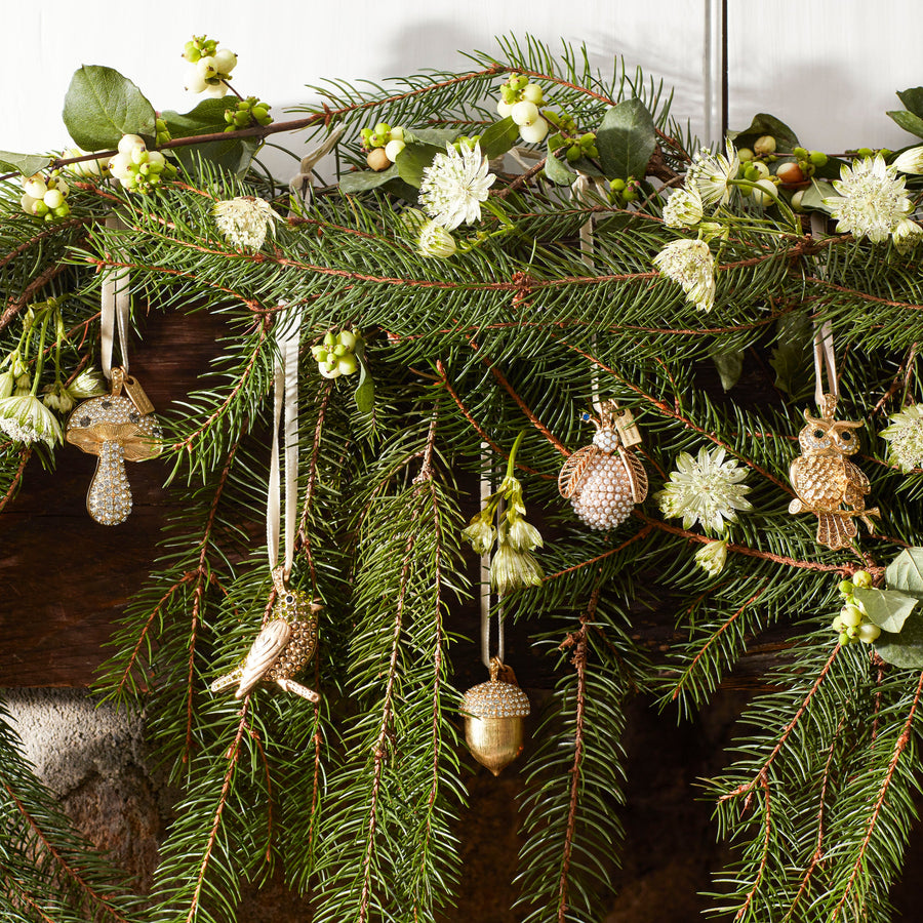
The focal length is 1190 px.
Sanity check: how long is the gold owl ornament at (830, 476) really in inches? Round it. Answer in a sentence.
I'd say 2 inches.

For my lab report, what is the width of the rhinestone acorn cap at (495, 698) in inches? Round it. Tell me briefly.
Maybe 1 inch.

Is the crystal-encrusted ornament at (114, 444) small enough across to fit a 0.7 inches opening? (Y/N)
N

